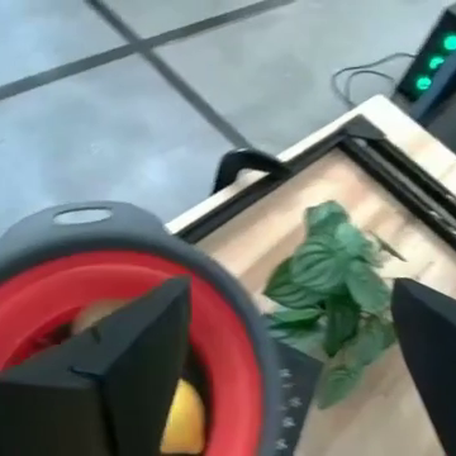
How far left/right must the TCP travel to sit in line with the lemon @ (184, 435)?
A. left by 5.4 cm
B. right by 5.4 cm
A
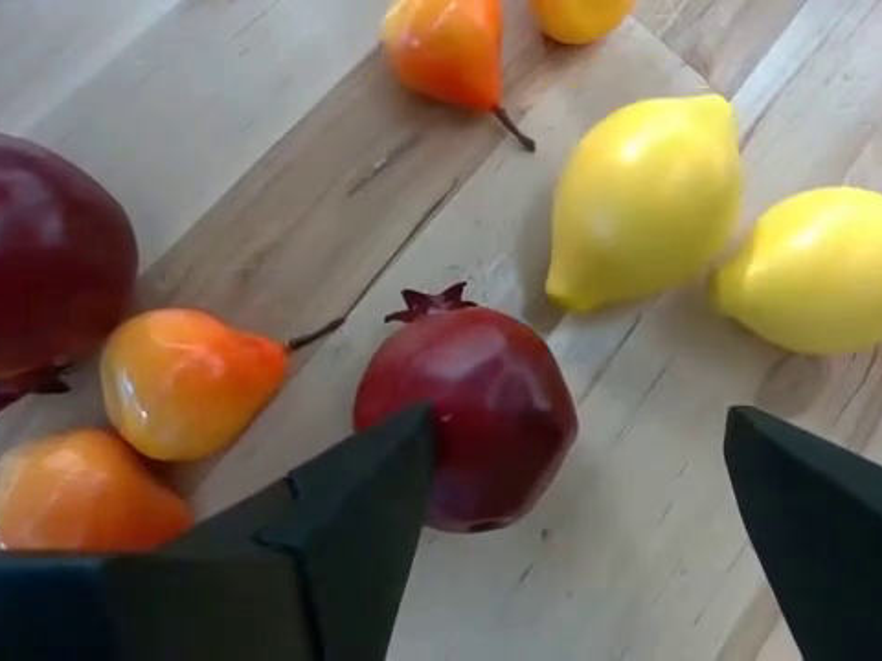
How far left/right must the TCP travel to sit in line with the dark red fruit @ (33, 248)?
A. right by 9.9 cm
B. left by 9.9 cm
B
